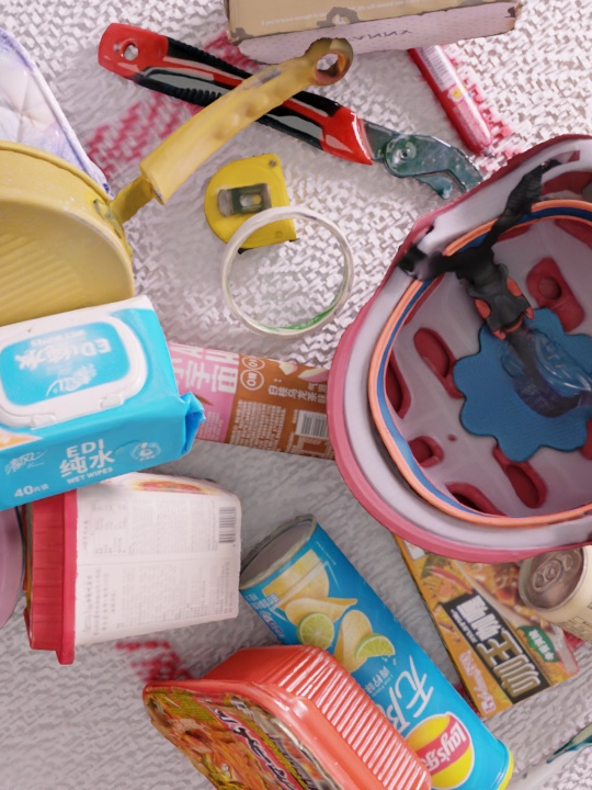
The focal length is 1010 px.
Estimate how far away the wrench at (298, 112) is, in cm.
64.5
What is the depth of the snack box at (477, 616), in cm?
67.6
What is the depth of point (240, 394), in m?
0.608
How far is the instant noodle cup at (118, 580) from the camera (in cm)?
61.8
